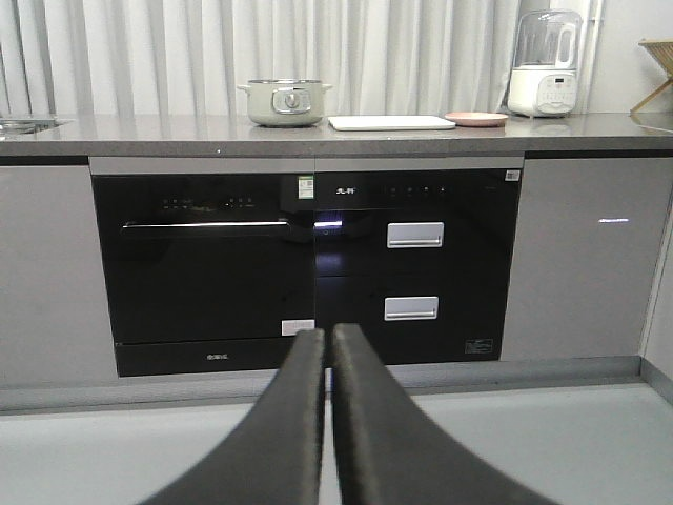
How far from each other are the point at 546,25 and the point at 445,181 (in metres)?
0.817

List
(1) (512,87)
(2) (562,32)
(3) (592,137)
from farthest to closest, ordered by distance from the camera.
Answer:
(1) (512,87) > (2) (562,32) > (3) (592,137)

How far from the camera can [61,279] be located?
1.458 metres

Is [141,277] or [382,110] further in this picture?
[382,110]

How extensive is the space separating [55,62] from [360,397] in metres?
2.144

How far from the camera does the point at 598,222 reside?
1.554m

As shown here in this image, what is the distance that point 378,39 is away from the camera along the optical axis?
1.927 metres

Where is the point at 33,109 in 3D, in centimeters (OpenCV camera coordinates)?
(-107.4, -44.4, 193.0)

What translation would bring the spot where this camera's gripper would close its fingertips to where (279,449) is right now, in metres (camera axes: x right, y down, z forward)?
(-0.006, -0.001, -0.050)

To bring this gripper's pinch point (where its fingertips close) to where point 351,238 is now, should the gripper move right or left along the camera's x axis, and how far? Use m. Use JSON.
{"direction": "right", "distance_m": 0.077}

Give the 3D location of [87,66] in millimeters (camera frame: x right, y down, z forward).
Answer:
(-875, -605, 1936)

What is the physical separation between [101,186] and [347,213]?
0.666 meters

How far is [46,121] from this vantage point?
5.619ft

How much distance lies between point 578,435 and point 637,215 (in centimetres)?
66.6

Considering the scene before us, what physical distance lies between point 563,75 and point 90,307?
1706 millimetres

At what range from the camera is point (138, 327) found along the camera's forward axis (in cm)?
153.2

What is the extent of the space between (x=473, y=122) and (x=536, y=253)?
1.454 feet

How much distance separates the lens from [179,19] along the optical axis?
1872 mm

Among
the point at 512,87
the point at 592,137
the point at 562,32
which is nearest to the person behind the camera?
the point at 592,137

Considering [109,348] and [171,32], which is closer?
[109,348]

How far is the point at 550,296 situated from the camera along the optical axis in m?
1.625

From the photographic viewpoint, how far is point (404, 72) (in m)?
1.995

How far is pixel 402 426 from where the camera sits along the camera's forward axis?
76mm

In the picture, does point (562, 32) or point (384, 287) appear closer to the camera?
point (384, 287)

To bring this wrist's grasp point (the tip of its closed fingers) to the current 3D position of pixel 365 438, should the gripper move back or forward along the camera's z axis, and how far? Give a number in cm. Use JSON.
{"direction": "back", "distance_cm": 4.7}

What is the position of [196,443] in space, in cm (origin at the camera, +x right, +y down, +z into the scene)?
(-36.3, 60.0, 147.7)

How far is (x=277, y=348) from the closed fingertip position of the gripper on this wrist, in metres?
1.528
